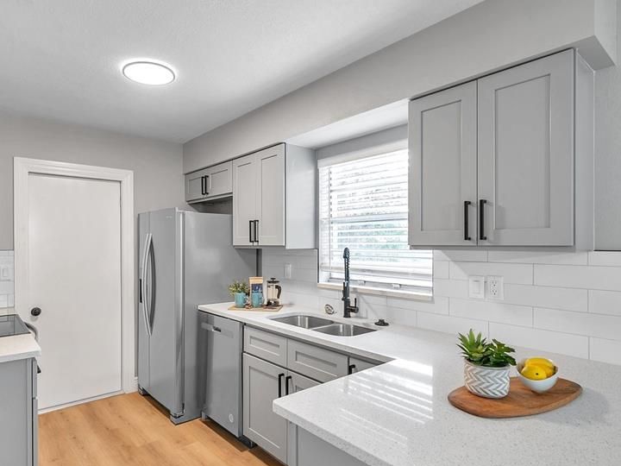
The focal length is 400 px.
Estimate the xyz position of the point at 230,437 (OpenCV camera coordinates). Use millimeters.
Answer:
(-589, 1488, 2851)

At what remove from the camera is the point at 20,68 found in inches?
88.0

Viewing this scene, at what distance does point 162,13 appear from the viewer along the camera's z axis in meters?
1.78

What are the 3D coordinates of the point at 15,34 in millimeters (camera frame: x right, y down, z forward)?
(-1464, -977, 1876)

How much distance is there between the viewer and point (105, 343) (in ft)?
11.5

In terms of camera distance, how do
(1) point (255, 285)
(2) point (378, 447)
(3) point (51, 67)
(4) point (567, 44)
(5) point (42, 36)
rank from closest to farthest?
(2) point (378, 447) → (4) point (567, 44) → (5) point (42, 36) → (3) point (51, 67) → (1) point (255, 285)

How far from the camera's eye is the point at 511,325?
2.07 metres

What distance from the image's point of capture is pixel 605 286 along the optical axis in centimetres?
179

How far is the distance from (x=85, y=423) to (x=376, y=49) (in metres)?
3.34

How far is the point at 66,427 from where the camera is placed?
9.49 feet

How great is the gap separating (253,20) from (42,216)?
8.30ft

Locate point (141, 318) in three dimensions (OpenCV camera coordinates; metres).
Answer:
(-1.58, 0.79, 3.58)

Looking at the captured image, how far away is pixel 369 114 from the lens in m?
2.32

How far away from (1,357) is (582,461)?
211 centimetres

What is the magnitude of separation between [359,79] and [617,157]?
49.2 inches

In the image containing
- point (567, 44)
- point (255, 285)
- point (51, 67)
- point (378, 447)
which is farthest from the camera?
point (255, 285)

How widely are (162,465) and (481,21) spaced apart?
298cm

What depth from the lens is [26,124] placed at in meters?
3.11

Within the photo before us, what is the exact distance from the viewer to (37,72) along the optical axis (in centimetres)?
230

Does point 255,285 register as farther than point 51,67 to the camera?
Yes

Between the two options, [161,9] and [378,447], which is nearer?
[378,447]

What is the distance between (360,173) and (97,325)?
2653 mm
